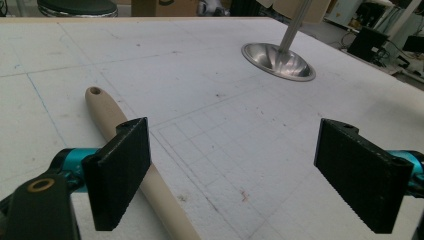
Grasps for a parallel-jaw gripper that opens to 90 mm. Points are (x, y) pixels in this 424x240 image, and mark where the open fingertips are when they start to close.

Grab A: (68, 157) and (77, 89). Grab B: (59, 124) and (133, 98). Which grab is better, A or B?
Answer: B

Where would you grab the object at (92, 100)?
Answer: [[78, 121], [128, 108]]

